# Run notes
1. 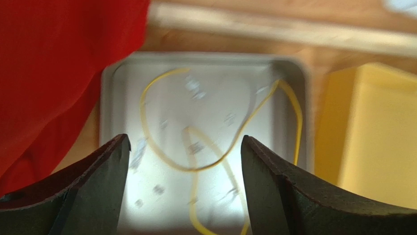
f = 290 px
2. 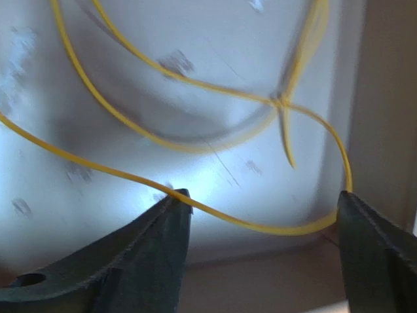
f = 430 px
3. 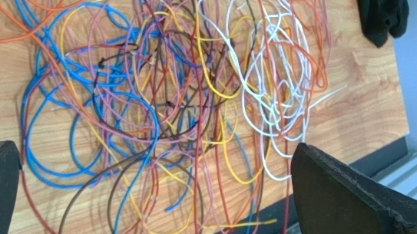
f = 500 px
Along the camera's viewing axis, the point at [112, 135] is 33.1 cm out.
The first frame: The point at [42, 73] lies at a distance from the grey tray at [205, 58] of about 15.7 cm.
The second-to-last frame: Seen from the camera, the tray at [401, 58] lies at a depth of 18.3 cm.
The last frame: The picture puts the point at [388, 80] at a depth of 75.4 cm.
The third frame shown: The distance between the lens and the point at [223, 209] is 41.4 cm.
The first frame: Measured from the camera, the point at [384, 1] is 33.6 cm away.
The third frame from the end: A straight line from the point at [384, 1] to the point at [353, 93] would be 14.1 cm long.
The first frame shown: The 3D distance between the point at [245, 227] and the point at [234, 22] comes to 21.1 cm.
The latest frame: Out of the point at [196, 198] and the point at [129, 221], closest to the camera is the point at [129, 221].
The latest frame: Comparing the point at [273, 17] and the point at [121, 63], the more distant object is the point at [273, 17].
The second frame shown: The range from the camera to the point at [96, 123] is 17.6 cm.
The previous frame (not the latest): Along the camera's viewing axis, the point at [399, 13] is 18.2 cm out.
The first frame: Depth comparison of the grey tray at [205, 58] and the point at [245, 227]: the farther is the point at [245, 227].
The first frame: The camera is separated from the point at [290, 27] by 27.7 cm.
